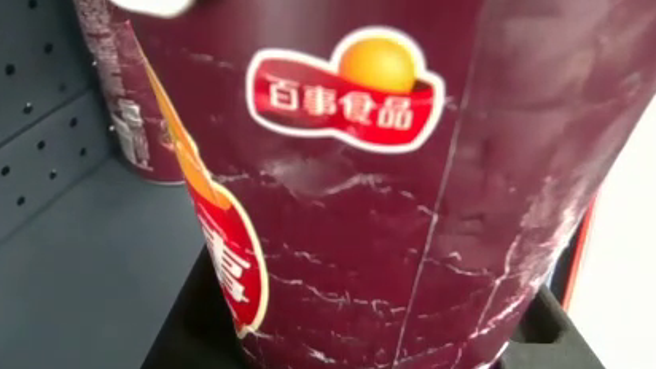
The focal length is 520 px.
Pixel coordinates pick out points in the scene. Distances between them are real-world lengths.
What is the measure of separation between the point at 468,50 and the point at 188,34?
2.1 centimetres

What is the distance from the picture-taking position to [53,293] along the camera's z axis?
0.274m

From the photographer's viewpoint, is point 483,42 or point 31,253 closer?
point 483,42

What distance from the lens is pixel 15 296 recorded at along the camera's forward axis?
0.882 feet

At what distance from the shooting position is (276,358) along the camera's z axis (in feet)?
0.218

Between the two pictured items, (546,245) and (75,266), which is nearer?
(546,245)

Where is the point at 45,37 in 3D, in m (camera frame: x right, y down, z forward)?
(-0.148, -0.077, 0.270)

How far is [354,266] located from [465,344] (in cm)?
2.1

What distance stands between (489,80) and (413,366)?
0.040 meters

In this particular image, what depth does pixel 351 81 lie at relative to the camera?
0.130ft

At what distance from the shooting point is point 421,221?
0.048 metres

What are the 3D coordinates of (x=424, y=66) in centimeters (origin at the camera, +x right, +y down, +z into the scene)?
(0.7, -0.9, 3.8)

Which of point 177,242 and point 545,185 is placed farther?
point 177,242

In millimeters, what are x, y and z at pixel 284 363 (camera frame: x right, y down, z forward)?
(-6, 23, 67)

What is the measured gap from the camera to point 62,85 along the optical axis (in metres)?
0.292

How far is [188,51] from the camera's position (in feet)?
0.134

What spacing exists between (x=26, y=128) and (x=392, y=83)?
0.298m

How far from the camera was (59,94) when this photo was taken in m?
0.292

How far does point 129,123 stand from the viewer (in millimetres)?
302

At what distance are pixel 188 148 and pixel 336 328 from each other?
2.6 cm

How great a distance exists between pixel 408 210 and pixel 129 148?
11.98 inches
